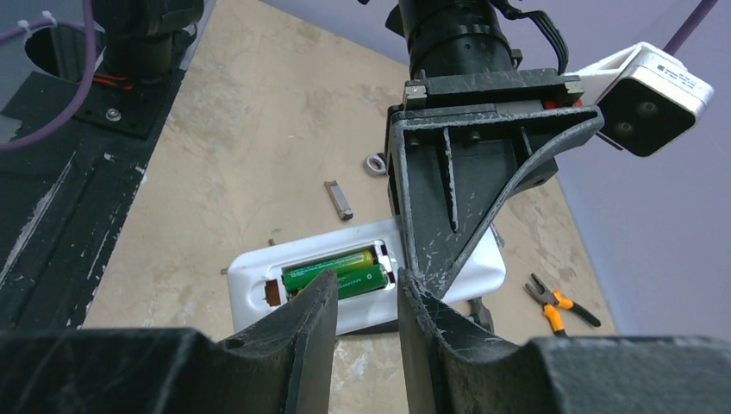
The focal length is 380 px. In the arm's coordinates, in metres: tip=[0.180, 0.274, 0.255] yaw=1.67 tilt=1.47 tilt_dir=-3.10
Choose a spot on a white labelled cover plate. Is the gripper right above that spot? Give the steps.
White labelled cover plate: at (366, 310)
Spot straight below the gripper: (246, 391)
Error right in the image ≈ 0.013 m
Error up in the image ≈ -0.001 m
Image right, in the arm's axes = (cos(yaw), sin(yaw)) = (cos(1.67), sin(1.67)) = (-0.099, 0.995)
Image up, in the arm's axes = (-sin(yaw), cos(yaw)) = (-0.995, -0.099)
Move = error right · image right + error up · image up = 0.013 · (-0.099, 0.995) + (-0.001) · (-0.995, -0.099) = (0.000, 0.013) m
Goal = tip + move = (0.180, 0.274) + (0.000, 0.013) = (0.180, 0.287) m
Length of the move = √(0.000² + 0.013²) = 0.013 m
Lined up (within 0.02 m)? 0.013 < 0.02, so yes
